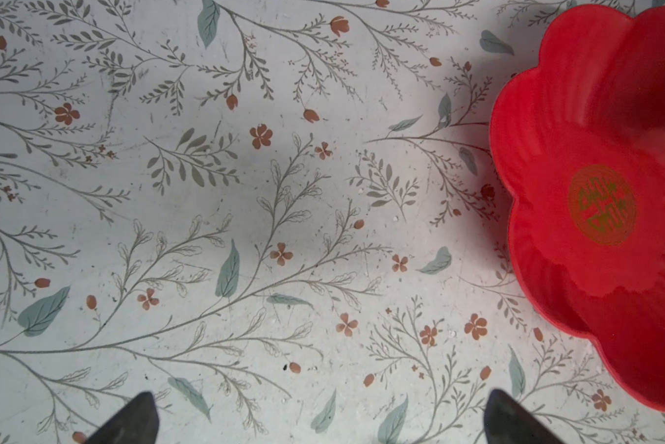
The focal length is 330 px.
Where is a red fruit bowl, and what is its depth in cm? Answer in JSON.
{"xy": [650, 254], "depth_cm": 25.9}
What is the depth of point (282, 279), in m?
0.222
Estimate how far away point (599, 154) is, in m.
0.268
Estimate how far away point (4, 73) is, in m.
0.219
